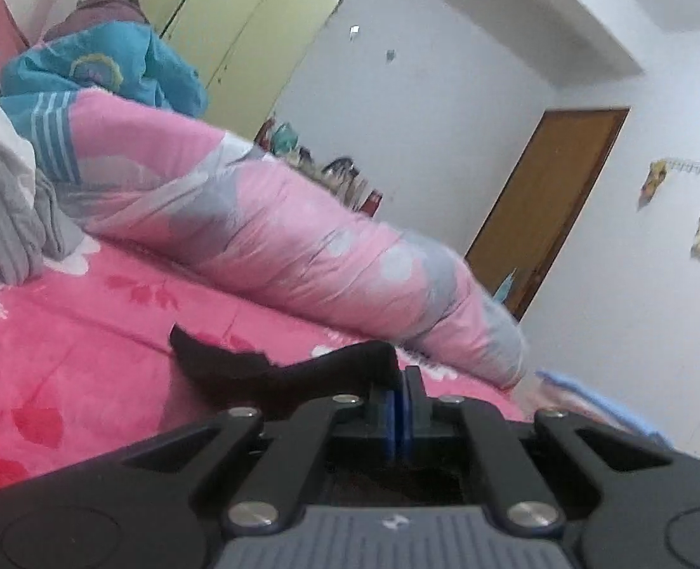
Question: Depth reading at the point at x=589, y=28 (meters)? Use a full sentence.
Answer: The range from the camera to the point at x=589, y=28 is 2.17 metres.

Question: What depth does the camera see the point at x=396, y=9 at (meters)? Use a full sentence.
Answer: The scene depth at the point at x=396, y=9 is 2.58 metres.

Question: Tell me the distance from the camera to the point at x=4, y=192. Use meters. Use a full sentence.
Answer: The point at x=4, y=192 appears at a camera distance of 0.44 metres.

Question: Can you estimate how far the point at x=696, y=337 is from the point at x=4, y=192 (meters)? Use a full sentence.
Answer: distance from the point at x=4, y=192 to the point at x=696, y=337 is roughly 1.98 metres

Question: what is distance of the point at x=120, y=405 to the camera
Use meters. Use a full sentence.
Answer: The depth of the point at x=120, y=405 is 0.40 metres.

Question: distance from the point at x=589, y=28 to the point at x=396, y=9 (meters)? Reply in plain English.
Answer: Straight-line distance, the point at x=589, y=28 to the point at x=396, y=9: 1.18 metres.

